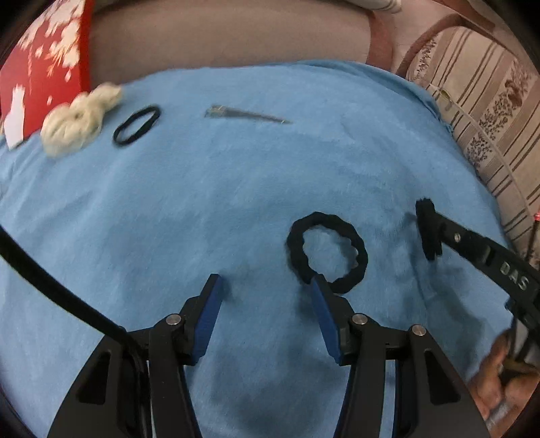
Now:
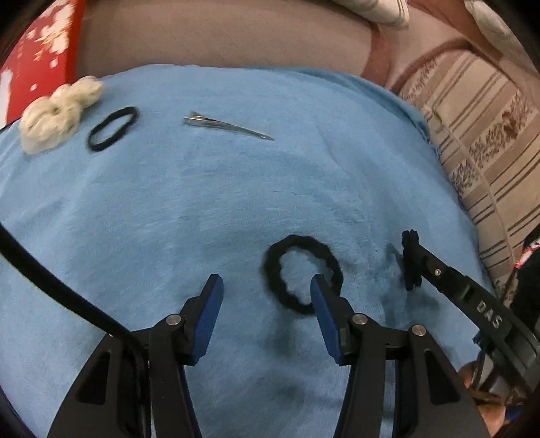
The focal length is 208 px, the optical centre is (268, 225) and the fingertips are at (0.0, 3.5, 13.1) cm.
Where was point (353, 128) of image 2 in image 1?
[365, 109]
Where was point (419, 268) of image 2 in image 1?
[438, 235]
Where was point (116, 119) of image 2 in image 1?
[140, 117]
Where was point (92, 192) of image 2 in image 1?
[120, 182]
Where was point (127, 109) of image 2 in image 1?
[149, 107]
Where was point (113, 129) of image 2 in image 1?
[138, 125]
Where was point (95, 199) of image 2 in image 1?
[124, 188]
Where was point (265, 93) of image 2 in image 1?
[277, 84]
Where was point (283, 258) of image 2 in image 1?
[307, 233]
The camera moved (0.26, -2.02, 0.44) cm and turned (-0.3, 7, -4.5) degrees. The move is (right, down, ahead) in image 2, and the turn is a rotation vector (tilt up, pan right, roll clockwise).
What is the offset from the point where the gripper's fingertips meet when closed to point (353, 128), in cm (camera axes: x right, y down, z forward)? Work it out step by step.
In image 1: (365, 109)
Lens distortion: too large to triangulate
Estimated depth ≈ 23.9 cm
Right of the camera ≈ 11.3 cm
Down from the camera ≈ -13.0 cm
From the fingertips = (right, down, depth) - fingertips = (11.3, -13.0, 23.9) - (0.0, 3.5, 13.1) = (11.3, -16.5, 10.8) cm
Between the fingers? no
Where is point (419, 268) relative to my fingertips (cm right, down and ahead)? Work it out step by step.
In image 1: (438, 235)
Lens distortion: too large to triangulate
Estimated depth ≈ 12.7 cm
Right of the camera ≈ 11.6 cm
Down from the camera ≈ 3.3 cm
From the fingertips = (right, down, depth) - fingertips = (11.6, 3.3, 12.7) - (0.0, 3.5, 13.1) = (11.6, -0.2, -0.4) cm
Between the fingers? no
